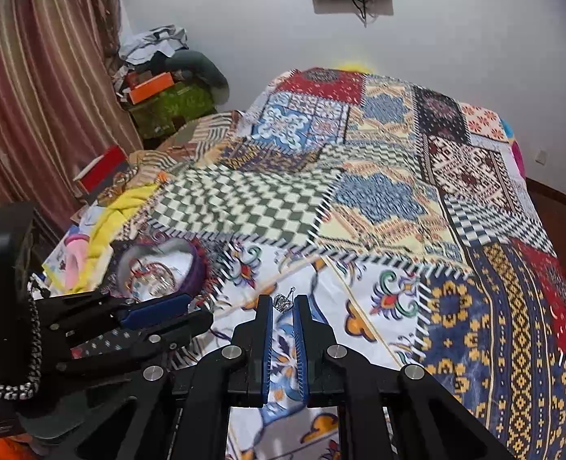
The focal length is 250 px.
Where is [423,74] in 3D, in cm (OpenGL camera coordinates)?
(74.6, 83.6, -98.6)

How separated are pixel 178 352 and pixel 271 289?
0.363ft

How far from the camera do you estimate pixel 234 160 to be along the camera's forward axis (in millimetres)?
477

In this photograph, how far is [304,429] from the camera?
143mm

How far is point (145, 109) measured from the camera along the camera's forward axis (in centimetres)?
131.8

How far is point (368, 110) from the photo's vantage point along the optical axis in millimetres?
553

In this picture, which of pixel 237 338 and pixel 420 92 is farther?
pixel 420 92

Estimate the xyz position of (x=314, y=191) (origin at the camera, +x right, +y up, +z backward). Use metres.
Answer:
(0.038, 0.047, -0.299)

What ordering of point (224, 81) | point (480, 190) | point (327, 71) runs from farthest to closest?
point (224, 81) → point (327, 71) → point (480, 190)

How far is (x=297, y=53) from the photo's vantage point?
46.81 inches

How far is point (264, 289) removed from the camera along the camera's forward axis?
22.5cm

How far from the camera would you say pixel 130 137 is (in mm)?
1476

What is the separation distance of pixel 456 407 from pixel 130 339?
0.28 meters

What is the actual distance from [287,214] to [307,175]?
0.410 feet

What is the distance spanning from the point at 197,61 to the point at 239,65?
28.0cm

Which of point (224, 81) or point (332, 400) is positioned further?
point (224, 81)

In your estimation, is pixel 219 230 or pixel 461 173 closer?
pixel 219 230

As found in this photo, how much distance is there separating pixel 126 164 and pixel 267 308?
50.18 inches

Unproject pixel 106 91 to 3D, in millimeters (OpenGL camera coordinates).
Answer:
(-1215, 992, -1229)

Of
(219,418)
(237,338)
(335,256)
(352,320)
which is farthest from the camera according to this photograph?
(335,256)

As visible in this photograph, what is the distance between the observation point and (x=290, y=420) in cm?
15.3

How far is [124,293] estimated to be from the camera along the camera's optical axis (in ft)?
0.73

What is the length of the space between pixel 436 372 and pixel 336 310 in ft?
0.33
